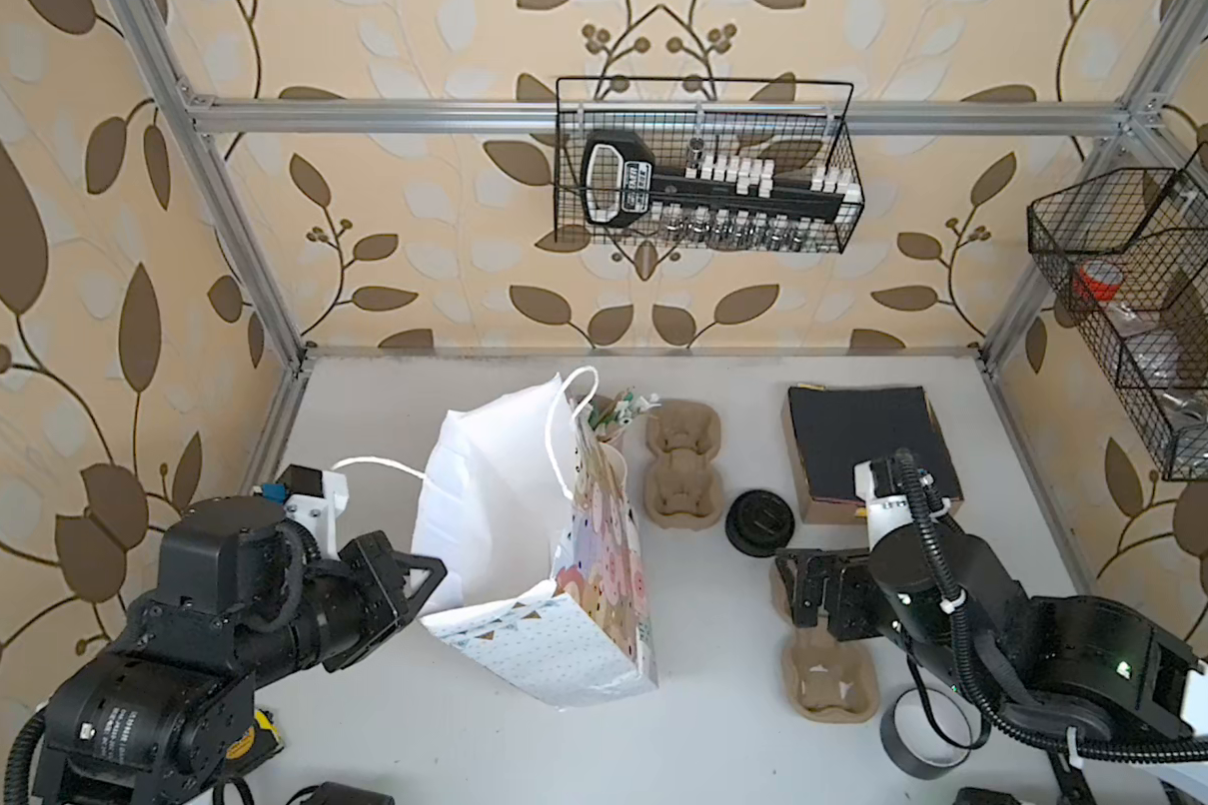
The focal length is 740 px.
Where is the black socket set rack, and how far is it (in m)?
(717, 191), 0.852 m
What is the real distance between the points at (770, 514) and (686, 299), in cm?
38.5
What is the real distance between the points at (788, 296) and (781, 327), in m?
0.062
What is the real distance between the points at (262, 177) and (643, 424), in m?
0.639
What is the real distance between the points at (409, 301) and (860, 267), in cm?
71.2
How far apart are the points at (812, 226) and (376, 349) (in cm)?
75.6
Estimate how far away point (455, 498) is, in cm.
66.8
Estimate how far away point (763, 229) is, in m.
0.898
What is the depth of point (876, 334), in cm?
123.1
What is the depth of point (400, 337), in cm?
124.9
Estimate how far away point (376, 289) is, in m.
1.174
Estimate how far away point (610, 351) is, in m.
1.271
